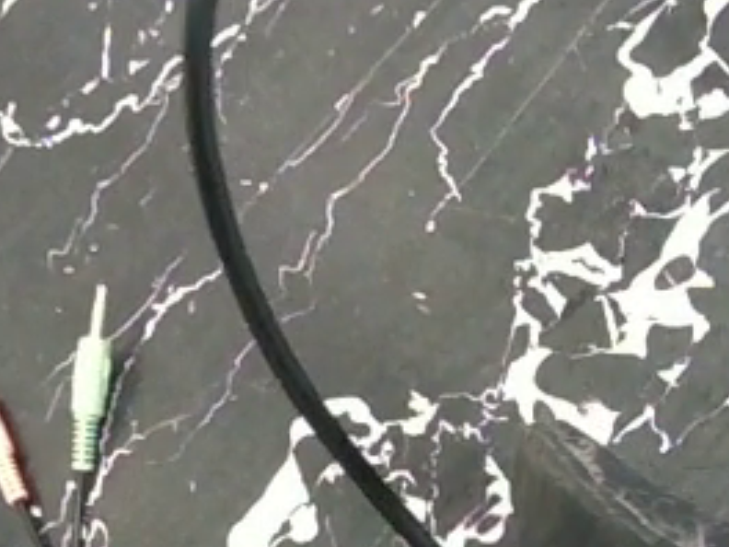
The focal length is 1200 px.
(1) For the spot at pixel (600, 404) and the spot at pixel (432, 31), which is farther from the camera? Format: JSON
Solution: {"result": "spot at pixel (432, 31)"}
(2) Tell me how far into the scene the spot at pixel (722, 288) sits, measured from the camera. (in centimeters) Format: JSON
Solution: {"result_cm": 26.3}
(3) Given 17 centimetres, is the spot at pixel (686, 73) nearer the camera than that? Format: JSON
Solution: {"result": false}
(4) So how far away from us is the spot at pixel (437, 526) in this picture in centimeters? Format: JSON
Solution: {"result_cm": 26.4}
